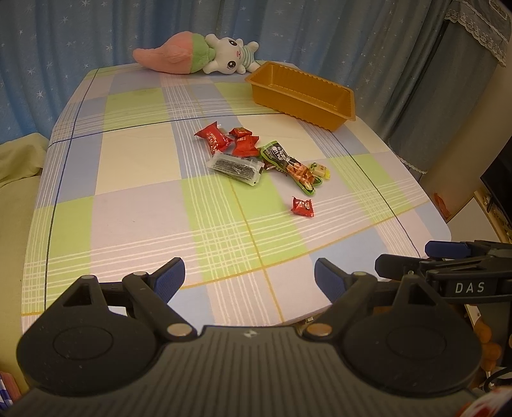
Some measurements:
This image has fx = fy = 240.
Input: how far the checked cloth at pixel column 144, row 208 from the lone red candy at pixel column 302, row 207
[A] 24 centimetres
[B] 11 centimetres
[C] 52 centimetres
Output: [A]
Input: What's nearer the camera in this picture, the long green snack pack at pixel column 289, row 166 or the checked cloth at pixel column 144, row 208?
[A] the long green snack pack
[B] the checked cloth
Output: [B]
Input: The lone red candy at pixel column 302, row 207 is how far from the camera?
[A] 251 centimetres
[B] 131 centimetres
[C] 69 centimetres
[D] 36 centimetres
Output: [D]
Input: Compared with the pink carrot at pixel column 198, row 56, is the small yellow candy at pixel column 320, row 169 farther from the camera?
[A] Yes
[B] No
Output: [B]
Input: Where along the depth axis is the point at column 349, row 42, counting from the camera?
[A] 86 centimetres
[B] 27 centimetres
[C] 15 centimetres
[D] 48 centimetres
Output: [A]
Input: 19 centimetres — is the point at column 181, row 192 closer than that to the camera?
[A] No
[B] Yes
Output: [A]
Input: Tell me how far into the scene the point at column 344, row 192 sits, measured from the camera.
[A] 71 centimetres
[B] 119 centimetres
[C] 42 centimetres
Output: [C]
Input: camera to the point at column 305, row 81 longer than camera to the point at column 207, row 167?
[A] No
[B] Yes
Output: [B]
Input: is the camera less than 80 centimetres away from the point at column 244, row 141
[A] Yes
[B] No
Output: [A]
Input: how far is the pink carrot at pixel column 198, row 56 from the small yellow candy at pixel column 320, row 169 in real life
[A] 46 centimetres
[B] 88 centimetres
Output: [A]
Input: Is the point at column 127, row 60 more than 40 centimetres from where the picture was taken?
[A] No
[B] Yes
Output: [B]
